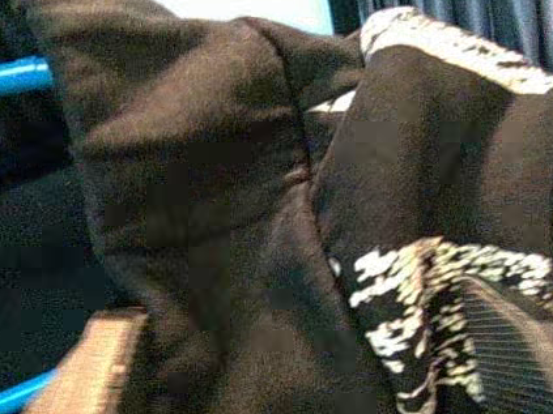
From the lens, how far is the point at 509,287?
0.097 metres

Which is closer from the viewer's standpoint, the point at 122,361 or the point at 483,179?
the point at 122,361

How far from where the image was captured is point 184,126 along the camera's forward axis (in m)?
0.098

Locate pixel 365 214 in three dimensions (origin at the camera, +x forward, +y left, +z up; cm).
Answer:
(9.9, -1.7, -0.1)

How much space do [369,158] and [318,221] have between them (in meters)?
0.016

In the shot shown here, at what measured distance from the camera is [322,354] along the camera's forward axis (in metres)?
0.102

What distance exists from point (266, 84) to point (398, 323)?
55 mm

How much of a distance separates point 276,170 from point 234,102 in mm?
17

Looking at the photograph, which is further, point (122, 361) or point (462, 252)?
point (462, 252)

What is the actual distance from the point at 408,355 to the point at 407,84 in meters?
0.052

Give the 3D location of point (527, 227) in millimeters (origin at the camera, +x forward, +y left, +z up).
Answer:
(106, -50, -4)

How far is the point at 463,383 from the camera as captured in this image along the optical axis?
0.341 feet

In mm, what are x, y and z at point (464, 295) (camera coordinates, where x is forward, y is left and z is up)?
(94, -34, -16)

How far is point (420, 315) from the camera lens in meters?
0.100

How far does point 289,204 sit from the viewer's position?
10.9cm

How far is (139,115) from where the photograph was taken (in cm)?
9.7

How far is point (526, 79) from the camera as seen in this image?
4.51 inches

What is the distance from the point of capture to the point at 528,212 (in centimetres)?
10.6
